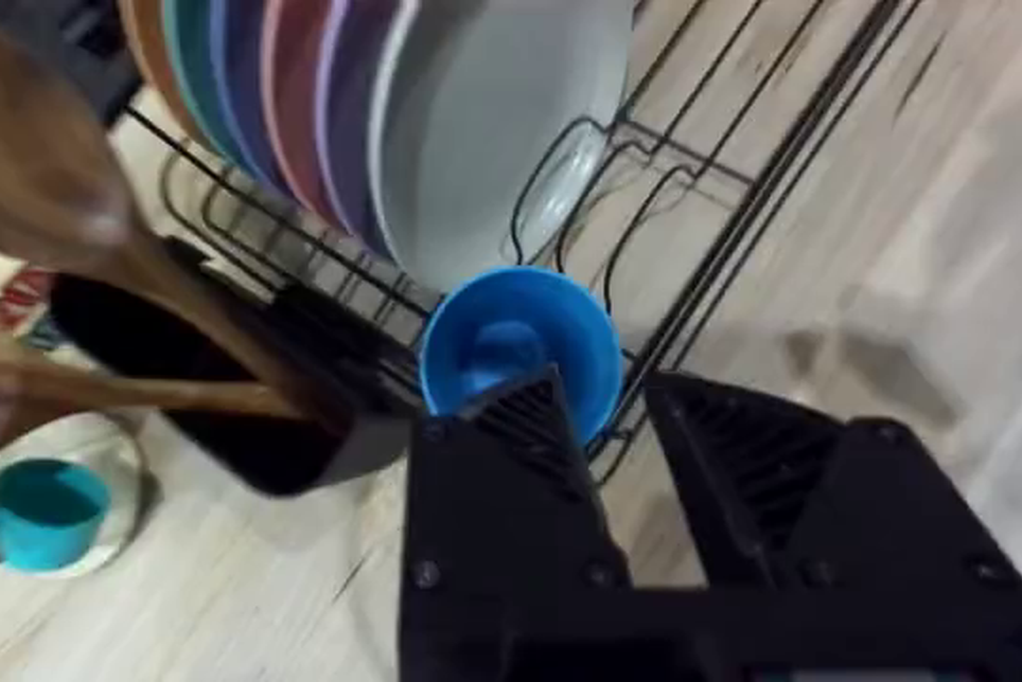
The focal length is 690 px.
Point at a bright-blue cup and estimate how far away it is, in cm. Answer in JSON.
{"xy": [521, 321], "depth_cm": 30.3}
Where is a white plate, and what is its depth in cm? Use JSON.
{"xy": [500, 67], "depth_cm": 31.2}
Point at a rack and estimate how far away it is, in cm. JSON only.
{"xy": [706, 169], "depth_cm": 37.8}
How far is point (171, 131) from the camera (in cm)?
45.1
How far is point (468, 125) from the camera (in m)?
0.314
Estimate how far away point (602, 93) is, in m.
0.362
